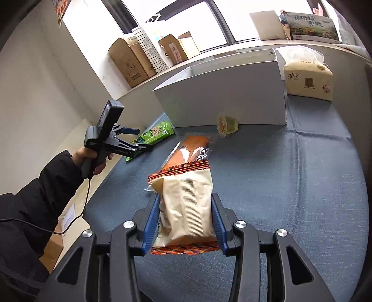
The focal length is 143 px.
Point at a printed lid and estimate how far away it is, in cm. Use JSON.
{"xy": [222, 124], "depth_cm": 25.3}
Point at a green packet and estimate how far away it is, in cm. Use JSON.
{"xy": [153, 135], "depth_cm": 37.7}
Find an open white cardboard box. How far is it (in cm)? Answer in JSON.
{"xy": [232, 102], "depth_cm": 24.0}
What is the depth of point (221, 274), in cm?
11.1
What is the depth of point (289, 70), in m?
0.214
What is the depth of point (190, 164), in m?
0.129
